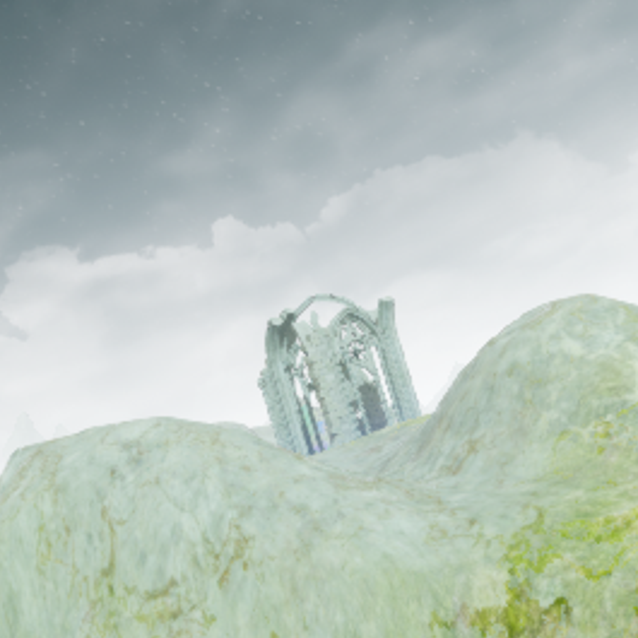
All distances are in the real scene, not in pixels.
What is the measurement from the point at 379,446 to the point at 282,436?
20.1 meters

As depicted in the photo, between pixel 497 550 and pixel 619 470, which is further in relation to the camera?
pixel 619 470

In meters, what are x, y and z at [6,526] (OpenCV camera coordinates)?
(-9.51, 6.28, 21.57)

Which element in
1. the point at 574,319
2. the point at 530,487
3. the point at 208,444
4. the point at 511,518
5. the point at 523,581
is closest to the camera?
the point at 523,581

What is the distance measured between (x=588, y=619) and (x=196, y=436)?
11.6 m

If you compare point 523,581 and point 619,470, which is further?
point 619,470

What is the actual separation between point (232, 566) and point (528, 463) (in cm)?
803

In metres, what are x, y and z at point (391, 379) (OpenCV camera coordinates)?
(4.24, 4.28, 50.82)

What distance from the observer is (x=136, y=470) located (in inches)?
857

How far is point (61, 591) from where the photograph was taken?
1998 cm

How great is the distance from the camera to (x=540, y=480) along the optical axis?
1988 centimetres

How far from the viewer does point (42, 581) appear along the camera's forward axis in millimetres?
20190

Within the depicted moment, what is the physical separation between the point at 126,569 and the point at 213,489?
10.8ft

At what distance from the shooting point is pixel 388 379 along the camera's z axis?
167ft

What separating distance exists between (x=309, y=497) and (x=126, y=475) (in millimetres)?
5683

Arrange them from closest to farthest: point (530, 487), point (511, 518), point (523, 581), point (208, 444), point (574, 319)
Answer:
1. point (523, 581)
2. point (511, 518)
3. point (530, 487)
4. point (208, 444)
5. point (574, 319)

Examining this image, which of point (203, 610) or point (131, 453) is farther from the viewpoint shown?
point (131, 453)

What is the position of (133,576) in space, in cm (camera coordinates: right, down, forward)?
(-500, 705, 1965)

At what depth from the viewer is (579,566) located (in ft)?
52.3

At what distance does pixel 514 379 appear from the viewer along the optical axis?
23549 mm

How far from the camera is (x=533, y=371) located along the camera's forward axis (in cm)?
2335

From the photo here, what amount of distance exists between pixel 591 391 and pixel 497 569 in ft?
21.4

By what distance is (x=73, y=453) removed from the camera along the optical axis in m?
23.4
